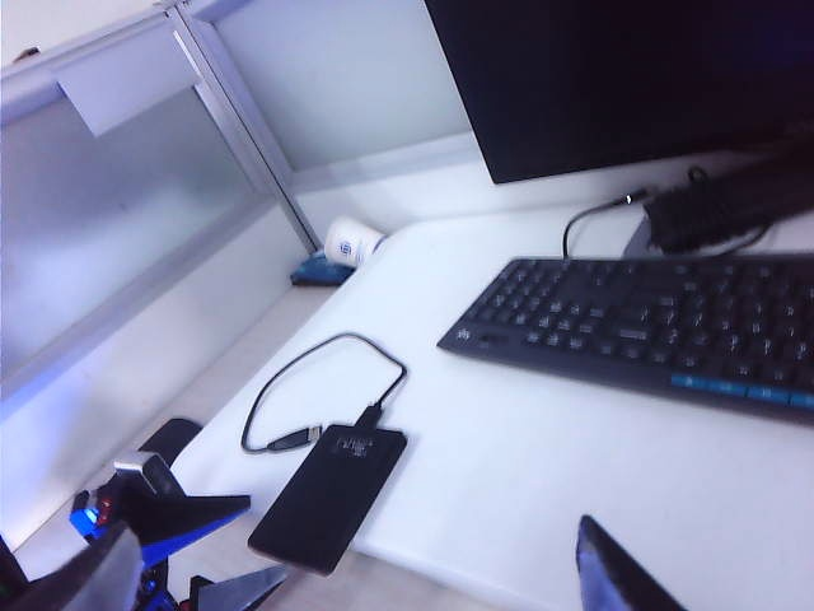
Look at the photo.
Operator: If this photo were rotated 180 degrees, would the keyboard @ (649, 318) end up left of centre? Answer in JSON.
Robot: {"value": "yes"}
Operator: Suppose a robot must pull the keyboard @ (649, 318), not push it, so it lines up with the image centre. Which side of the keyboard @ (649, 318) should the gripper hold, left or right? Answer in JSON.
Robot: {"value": "left"}
